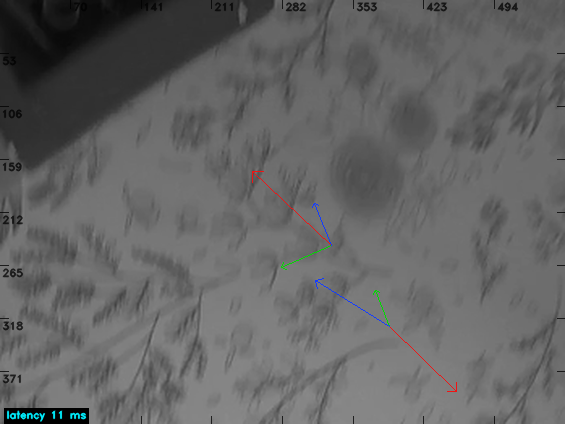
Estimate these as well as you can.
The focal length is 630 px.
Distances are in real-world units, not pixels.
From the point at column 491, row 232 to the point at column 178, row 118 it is 17.0 cm.
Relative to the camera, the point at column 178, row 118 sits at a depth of 26.8 cm.
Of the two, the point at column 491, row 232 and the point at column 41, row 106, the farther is the point at column 491, row 232.
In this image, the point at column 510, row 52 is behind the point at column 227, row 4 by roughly 10.9 cm.
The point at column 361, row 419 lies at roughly 28.1 cm from the camera.
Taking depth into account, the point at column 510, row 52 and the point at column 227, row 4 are 18.2 cm apart.
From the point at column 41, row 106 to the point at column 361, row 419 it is 18.8 cm.
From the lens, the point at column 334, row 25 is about 30.8 cm away.
